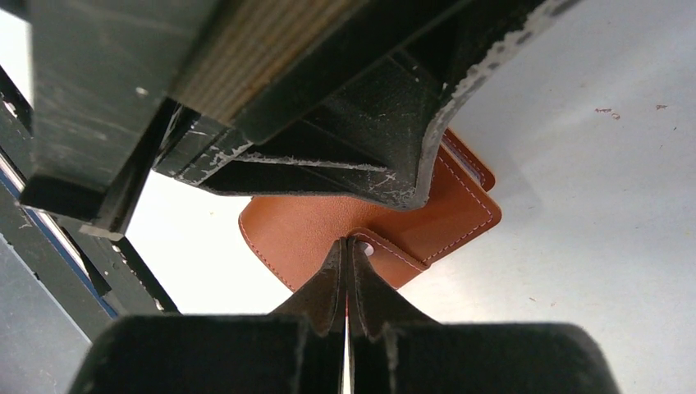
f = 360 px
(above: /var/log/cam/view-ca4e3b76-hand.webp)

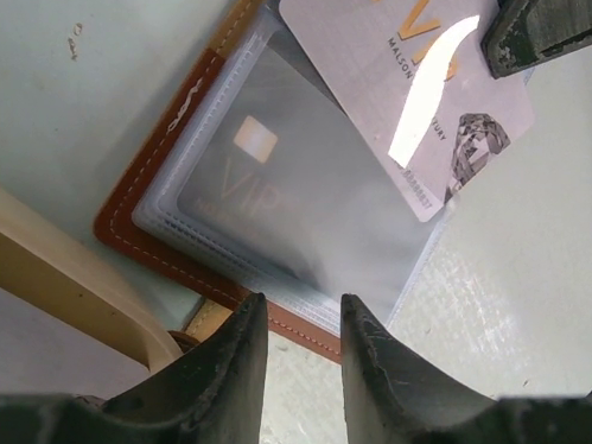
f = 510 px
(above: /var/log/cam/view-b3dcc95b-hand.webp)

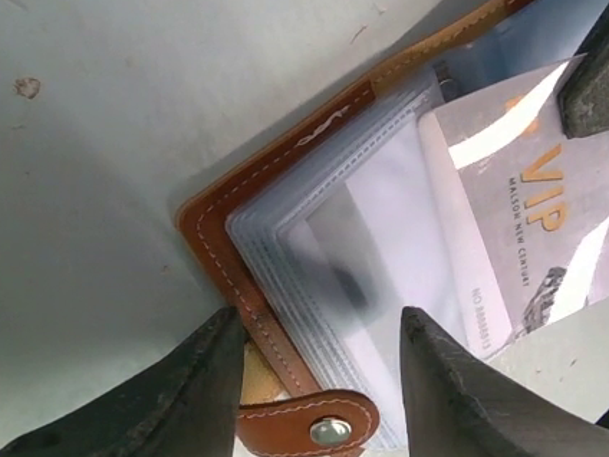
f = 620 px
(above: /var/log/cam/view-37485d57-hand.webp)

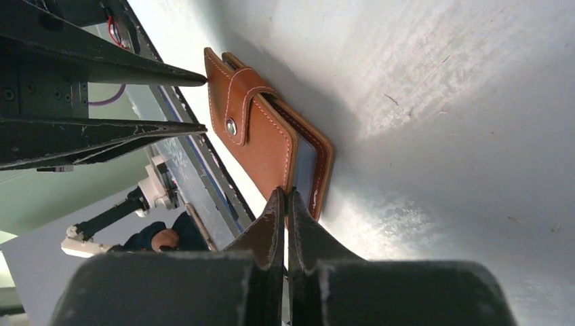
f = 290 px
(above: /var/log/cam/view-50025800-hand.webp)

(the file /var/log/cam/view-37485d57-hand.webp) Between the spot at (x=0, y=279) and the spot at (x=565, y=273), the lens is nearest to the spot at (x=0, y=279).
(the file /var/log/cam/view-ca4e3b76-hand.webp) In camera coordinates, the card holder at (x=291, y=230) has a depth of 16 cm.
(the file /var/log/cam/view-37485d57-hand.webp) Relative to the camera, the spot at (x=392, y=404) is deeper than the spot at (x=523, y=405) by 8 cm.
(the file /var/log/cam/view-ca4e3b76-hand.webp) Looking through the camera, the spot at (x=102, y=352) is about 3 cm away.
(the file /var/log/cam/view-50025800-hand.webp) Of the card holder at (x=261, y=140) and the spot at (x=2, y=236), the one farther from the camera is the spot at (x=2, y=236).
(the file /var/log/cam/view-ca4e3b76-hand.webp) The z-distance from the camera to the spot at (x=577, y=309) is 16 cm.
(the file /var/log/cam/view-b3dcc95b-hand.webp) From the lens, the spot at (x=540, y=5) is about 14 cm away.
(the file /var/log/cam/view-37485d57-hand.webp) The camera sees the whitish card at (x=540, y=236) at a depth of 17 cm.
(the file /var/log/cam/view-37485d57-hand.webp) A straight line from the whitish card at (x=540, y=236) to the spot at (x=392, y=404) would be 6 cm long.
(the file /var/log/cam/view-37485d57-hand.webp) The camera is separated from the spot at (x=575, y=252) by 18 cm.
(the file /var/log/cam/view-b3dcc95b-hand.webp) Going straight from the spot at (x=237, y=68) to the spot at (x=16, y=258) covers 7 cm.
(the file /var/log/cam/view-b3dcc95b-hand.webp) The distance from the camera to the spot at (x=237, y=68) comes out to 13 cm.
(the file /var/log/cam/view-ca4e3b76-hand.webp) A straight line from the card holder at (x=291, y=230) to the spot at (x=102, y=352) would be 13 cm long.
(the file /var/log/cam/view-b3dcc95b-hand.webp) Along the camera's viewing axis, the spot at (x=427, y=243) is 18 cm out.
